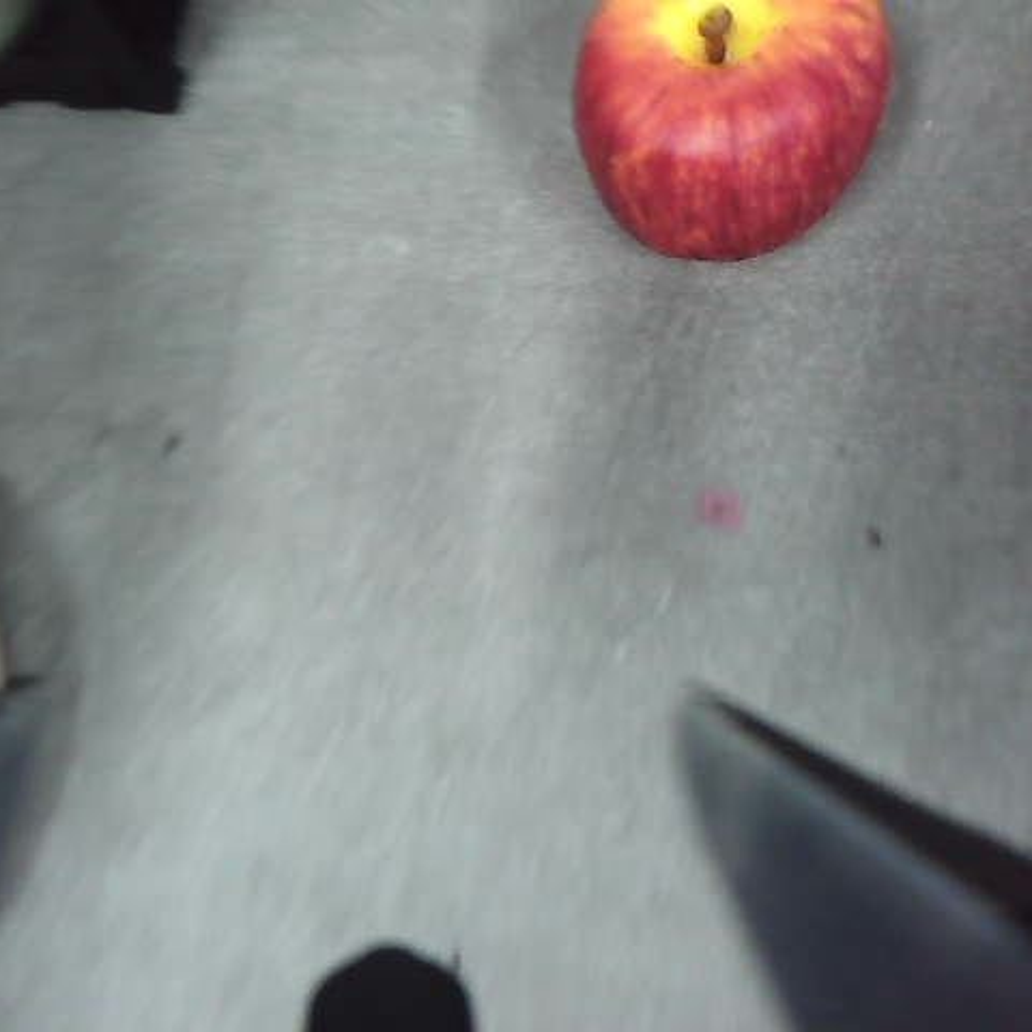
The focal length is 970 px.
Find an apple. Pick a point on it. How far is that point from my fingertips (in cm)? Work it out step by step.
Where the fingertips would meet: at (377, 700), depth ≈ 13.4 cm
Apple: at (727, 117), depth ≈ 22.3 cm
Forward = object depth - fingertip depth = 22.3 - 13.4 = 8.9 cm
Right of the fingertips ≈ 8.0 cm
Down from the fingertips ≈ -11.7 cm
Distance = √(forward² + right² + down²) = √(8.9² + 8.0² + (-11.7)²) = 16.7 cm
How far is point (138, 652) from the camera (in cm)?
28.7
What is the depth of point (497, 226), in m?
0.287
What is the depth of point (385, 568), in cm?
27.5
